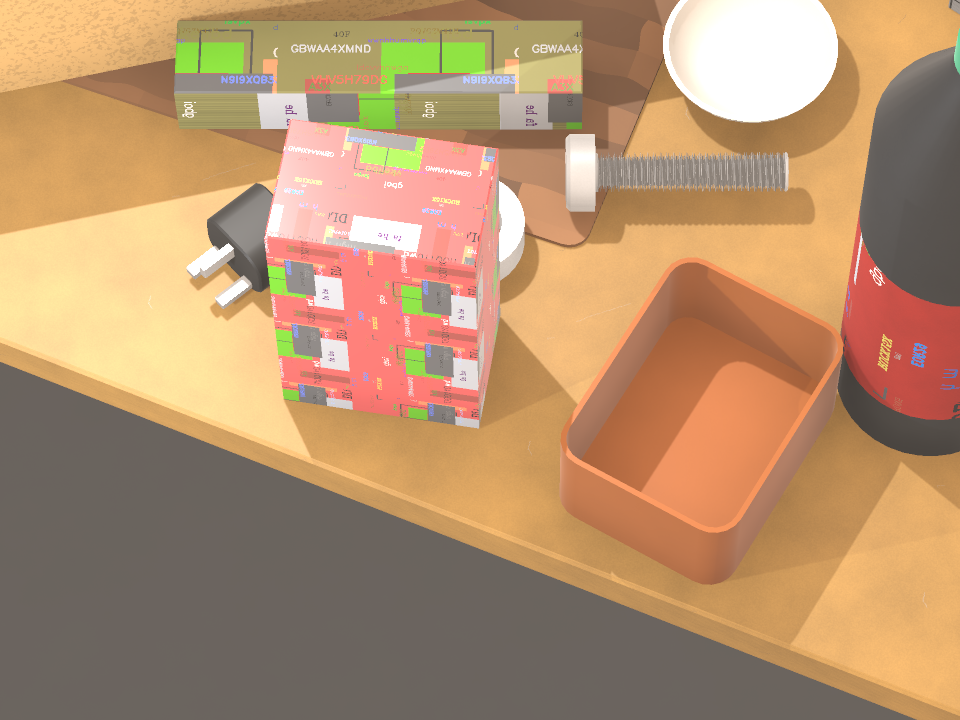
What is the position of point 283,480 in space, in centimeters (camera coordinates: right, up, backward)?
(-14.4, -8.8, -292.6)

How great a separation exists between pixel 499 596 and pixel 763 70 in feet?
3.079

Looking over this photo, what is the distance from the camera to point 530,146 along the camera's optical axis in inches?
78.39

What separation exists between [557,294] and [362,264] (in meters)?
0.188

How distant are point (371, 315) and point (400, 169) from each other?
0.250 feet

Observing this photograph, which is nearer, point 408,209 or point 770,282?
point 408,209

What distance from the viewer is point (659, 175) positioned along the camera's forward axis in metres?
1.956

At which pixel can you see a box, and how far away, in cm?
[385, 272], 179.5 cm

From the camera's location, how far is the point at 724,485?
190.6cm

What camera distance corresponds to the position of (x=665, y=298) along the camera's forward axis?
1.911 metres

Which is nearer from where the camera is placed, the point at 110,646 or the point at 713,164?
the point at 713,164

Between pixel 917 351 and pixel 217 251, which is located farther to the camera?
pixel 217 251

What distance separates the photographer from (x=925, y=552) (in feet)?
6.210

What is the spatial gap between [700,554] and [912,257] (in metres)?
0.193

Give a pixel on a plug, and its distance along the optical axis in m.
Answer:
(238, 244), 1.933 m

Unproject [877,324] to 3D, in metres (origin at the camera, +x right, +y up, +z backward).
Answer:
(0.182, 0.016, -1.826)

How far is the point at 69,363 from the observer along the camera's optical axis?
194.2 centimetres

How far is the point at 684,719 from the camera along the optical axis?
9.312 feet

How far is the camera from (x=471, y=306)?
1810 millimetres
